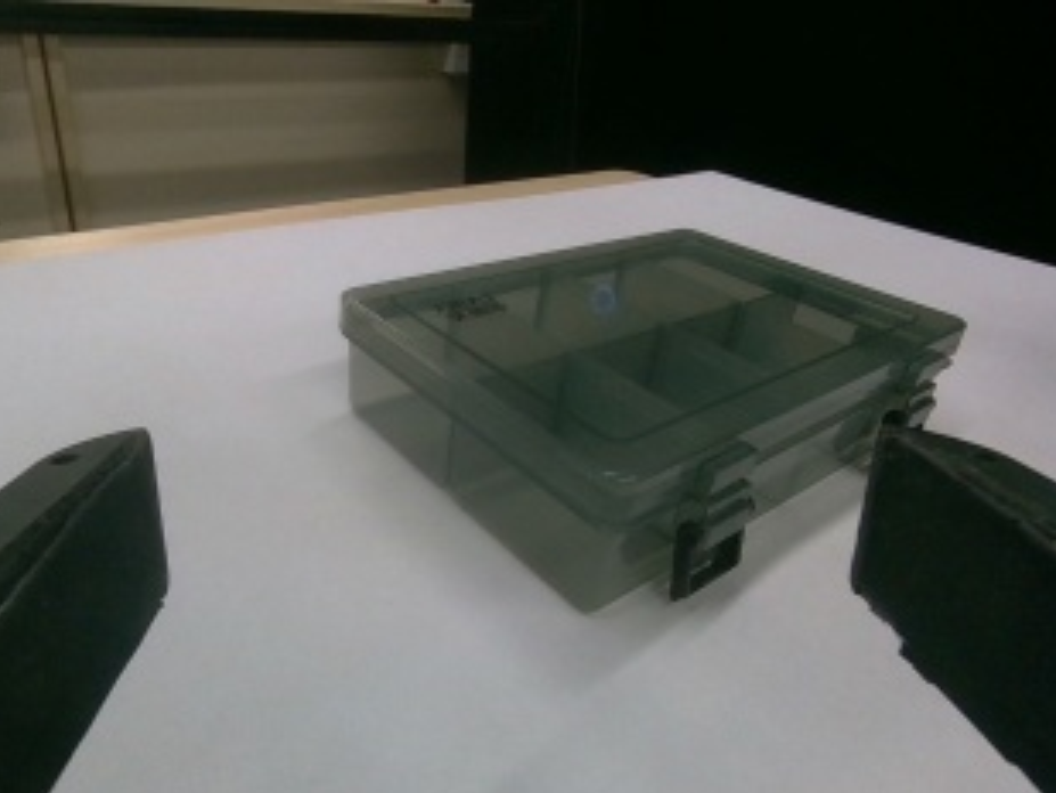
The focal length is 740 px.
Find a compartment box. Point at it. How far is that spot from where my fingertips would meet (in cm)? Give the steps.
Where the fingertips would meet: pixel (498, 459), depth ≈ 11.4 cm
Compartment box: pixel (623, 384), depth ≈ 23.0 cm
Forward = object depth - fingertip depth = 23.0 - 11.4 = 11.6 cm
Right of the fingertips ≈ 4.9 cm
Down from the fingertips ≈ -1.6 cm
Distance = sqrt(forward^2 + right^2 + down^2) = sqrt(11.6^2 + 4.9^2 + (-1.6)^2) = 12.7 cm
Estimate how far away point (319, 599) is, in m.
0.20
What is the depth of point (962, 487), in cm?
7.6
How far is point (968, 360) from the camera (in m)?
0.37
